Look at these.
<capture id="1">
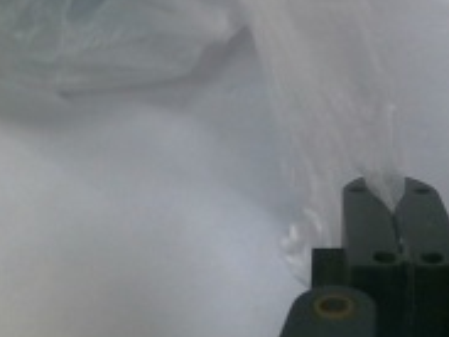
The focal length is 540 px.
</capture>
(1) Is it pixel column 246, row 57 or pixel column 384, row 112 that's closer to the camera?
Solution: pixel column 384, row 112
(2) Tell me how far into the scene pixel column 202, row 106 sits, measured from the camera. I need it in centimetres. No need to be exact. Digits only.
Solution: 15
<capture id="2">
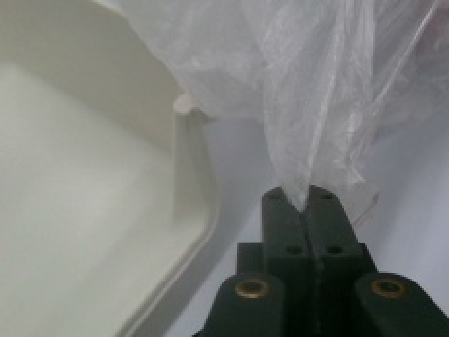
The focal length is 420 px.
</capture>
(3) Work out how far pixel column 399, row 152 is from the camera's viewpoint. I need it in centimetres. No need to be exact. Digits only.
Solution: 25
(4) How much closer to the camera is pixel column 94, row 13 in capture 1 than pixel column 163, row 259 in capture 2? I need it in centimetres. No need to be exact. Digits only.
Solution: 3
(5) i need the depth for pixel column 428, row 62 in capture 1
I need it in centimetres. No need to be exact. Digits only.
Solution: 14
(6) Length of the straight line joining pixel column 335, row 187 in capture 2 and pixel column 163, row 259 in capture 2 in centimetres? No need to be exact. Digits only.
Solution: 11
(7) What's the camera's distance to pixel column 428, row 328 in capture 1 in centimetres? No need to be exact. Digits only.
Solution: 7
